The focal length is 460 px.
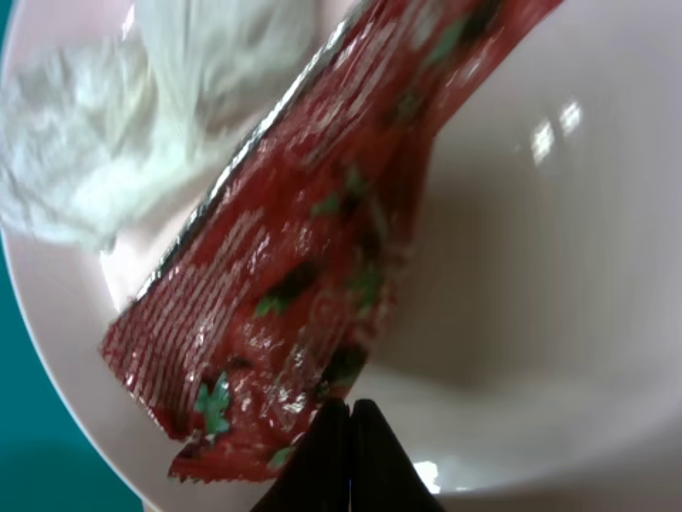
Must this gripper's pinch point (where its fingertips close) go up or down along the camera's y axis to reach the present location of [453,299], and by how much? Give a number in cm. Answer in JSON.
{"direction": "up", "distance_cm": 2.5}

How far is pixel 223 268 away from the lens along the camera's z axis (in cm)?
9.6

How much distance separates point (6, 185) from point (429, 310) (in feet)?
0.34

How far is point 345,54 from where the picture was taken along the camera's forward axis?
88mm

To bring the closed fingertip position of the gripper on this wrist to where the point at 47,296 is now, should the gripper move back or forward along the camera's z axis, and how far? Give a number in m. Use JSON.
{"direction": "forward", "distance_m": 0.019}

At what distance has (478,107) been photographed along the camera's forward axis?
0.10m

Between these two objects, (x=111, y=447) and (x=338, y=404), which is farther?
(x=111, y=447)

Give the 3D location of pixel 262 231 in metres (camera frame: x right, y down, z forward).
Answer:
(-0.016, -0.005, 0.092)

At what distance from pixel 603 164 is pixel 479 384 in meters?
0.06

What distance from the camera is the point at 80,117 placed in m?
0.10

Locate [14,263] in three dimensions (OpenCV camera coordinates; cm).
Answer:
(-7.8, 0.2, 11.1)

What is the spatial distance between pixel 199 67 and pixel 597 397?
4.45 inches

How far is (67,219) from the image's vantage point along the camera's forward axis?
0.358 feet

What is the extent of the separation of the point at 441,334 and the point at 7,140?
110mm

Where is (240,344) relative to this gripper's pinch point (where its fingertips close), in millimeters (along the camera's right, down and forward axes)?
(-22, -16, 2)

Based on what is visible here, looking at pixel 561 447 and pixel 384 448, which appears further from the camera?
pixel 561 447

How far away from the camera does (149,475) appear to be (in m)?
0.11

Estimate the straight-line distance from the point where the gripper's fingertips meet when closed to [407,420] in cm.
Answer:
2.3

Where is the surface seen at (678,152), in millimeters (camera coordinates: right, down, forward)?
(68, -21, 91)

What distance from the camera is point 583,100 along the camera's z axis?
0.10m

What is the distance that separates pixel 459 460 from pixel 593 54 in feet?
0.31

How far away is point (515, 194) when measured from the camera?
0.10 meters

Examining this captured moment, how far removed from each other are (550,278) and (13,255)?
0.12m

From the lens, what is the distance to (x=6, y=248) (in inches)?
4.37

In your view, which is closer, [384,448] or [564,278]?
[384,448]
